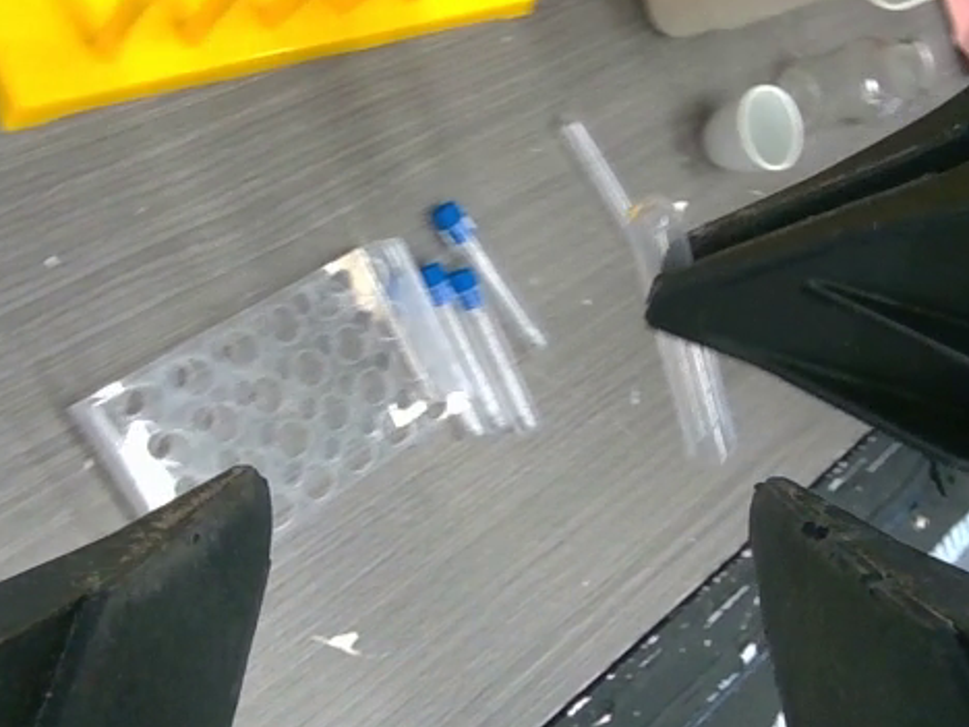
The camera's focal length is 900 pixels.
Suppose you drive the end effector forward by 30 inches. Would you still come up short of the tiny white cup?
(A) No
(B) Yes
(A) No

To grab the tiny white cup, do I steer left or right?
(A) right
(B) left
(A) right

